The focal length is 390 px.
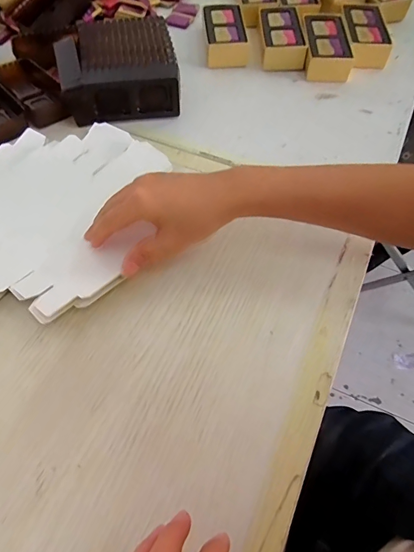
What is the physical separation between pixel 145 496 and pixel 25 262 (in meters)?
0.223

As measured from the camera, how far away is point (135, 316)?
1.083 ft

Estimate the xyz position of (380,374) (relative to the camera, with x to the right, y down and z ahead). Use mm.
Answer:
(470, 269, 1052)

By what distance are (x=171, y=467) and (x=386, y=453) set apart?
0.968 feet

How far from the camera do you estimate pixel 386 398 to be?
1.018m

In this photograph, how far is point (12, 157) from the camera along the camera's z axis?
1.370ft

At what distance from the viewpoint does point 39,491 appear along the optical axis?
0.260 metres

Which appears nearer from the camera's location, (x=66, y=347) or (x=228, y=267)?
(x=66, y=347)

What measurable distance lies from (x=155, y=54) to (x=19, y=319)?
1.119 ft

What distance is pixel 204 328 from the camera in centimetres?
32.3

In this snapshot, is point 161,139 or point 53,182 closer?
point 53,182

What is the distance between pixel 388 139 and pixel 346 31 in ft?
0.618

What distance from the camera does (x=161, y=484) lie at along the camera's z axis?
26.2cm

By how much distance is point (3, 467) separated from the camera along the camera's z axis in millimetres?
269

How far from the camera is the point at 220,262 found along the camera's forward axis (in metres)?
0.365

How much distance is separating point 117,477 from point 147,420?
4.3 cm

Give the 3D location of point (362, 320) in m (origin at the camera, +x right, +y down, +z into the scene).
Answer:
(0.453, 0.131, 1.132)

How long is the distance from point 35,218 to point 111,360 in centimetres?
17.2

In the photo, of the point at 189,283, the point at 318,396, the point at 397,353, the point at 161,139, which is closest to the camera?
the point at 318,396

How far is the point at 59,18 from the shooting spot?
0.580 meters

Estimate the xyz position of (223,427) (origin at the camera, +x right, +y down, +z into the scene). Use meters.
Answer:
(0.012, 0.113, 0.284)

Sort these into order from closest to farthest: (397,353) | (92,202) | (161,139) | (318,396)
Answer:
(318,396) → (92,202) → (161,139) → (397,353)

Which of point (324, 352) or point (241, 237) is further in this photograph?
point (241, 237)
